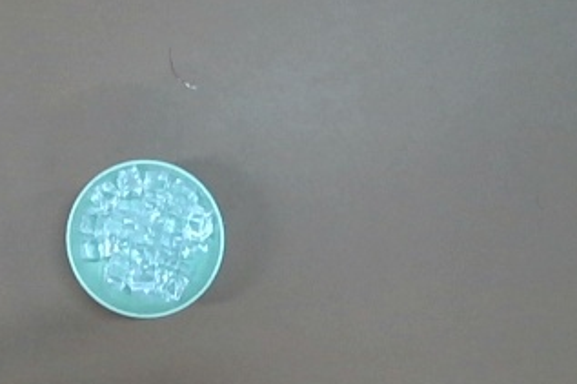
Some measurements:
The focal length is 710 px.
the mint-green bowl width across ... 136 mm
